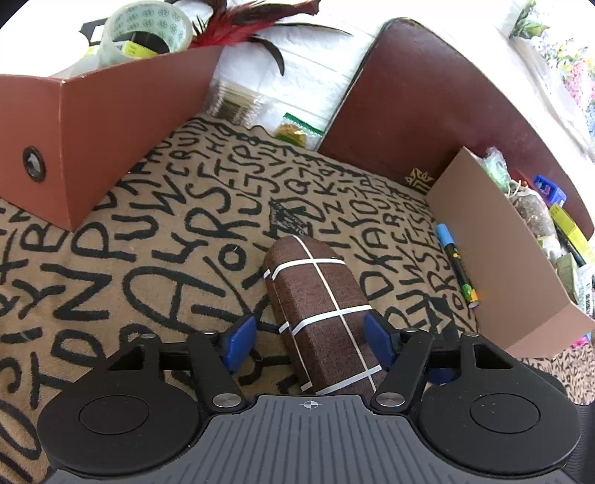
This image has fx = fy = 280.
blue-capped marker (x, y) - column 456, row 263
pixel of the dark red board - column 427, row 108
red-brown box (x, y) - column 96, row 122
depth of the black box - not visible
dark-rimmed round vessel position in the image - not found
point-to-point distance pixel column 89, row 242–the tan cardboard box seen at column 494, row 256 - 40.1 cm
